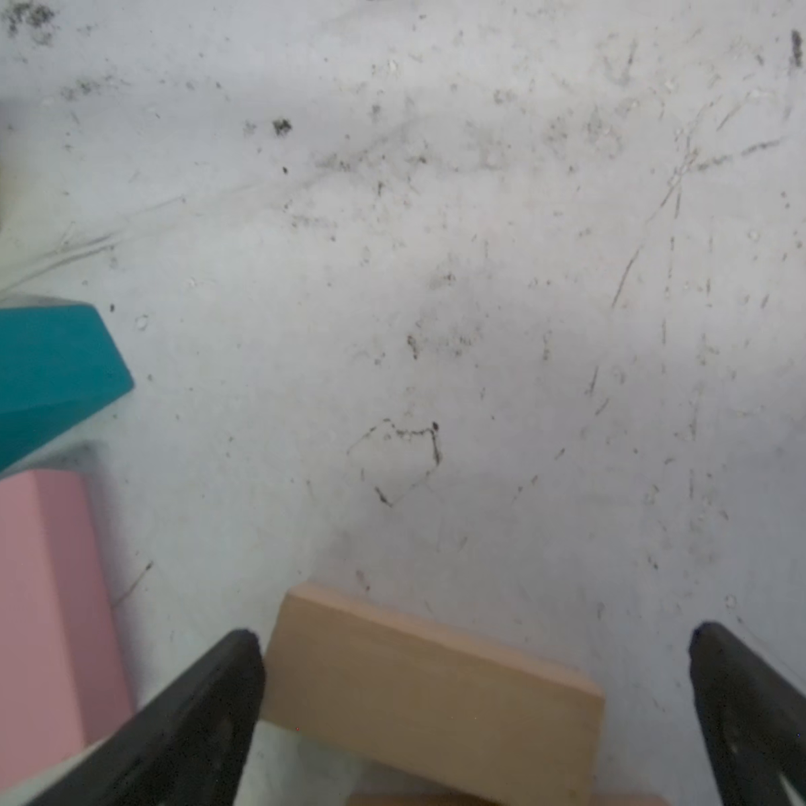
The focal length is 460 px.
If x runs from the photo's left edge rightward, is the pink block at (10, 612)'s x minus the tan bar at (426, 690)'s x positive?
Answer: No.
In a mirror-image copy of this photo, is the pink block at (10, 612) to the left or right of the tan bar at (426, 690)?
Answer: Right.
